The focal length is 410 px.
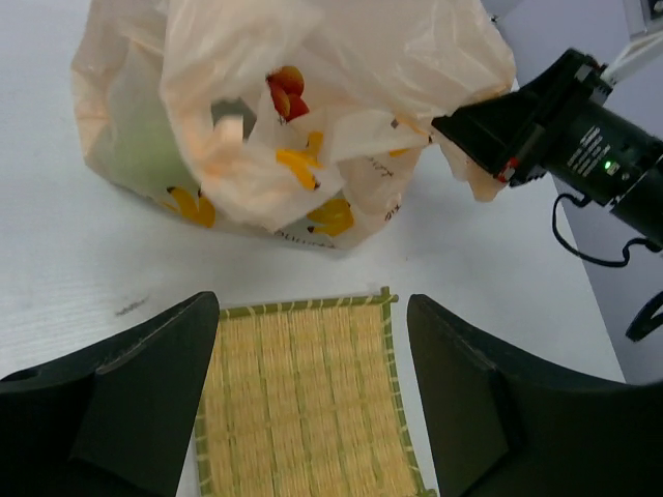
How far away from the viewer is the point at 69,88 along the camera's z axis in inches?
14.19

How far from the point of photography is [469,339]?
9.7 cm

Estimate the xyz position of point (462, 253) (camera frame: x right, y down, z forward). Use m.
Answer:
(0.185, -0.002, 0.552)

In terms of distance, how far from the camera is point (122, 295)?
0.33m

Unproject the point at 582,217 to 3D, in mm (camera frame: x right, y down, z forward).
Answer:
(464, -67, 726)

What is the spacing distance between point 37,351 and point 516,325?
0.55 metres

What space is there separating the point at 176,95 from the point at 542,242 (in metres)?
0.65

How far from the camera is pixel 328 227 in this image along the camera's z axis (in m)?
0.39

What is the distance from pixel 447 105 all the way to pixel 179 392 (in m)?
0.30

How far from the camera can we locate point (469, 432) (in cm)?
8.7

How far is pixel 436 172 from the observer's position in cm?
57.5

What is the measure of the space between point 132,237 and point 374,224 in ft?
0.71

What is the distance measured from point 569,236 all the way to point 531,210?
0.362 ft

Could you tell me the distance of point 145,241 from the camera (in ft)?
1.17

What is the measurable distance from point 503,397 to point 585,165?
27.4 cm

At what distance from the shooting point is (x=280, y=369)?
1.238 feet

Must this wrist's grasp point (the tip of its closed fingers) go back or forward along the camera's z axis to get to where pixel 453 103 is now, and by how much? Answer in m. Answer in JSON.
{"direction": "forward", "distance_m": 0.175}

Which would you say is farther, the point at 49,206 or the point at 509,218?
the point at 509,218

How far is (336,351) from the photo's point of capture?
411 millimetres

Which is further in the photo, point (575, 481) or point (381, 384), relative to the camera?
point (381, 384)

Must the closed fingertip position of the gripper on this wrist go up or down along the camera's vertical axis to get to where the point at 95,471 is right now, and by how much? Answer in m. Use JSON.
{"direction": "down", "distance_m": 0.023}

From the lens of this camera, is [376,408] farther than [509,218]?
No

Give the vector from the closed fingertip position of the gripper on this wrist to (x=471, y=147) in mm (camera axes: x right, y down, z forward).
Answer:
(125, -105, 182)

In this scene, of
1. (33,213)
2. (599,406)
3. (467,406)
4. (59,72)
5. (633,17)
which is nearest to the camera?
(599,406)

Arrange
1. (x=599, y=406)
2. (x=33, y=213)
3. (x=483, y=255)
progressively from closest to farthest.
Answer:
(x=599, y=406) → (x=33, y=213) → (x=483, y=255)

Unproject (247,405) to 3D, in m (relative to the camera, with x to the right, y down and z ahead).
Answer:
(-0.070, 0.132, 0.353)

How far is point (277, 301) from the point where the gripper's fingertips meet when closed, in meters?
0.26
